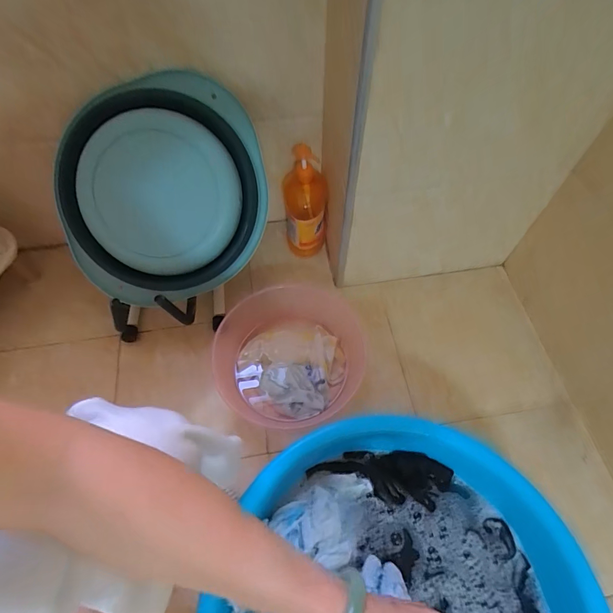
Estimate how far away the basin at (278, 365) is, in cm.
74.8
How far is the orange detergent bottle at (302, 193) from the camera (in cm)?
85.6
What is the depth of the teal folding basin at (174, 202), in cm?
66.5
